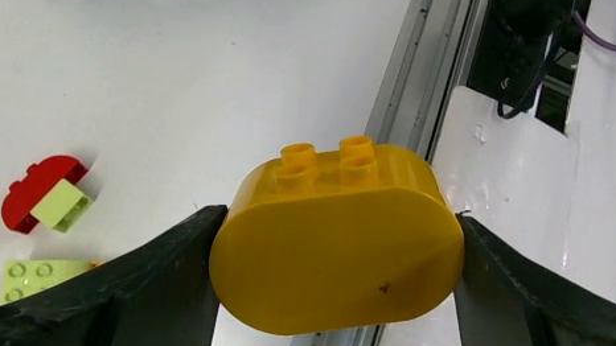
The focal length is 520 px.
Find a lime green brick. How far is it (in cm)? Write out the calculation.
Location: (64, 204)
Endpoints: (45, 223), (79, 190)
Size in pixels = sqrt((79 - 45)**2 + (223 - 190)**2) = 47 px
Real size ~ 3.1 cm
Depth = focal length * real size / size in pixels = 520 * 3.1 / 47 = 34.3 cm
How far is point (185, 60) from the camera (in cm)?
44.0
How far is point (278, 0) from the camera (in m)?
0.475
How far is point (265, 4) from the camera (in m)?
0.471
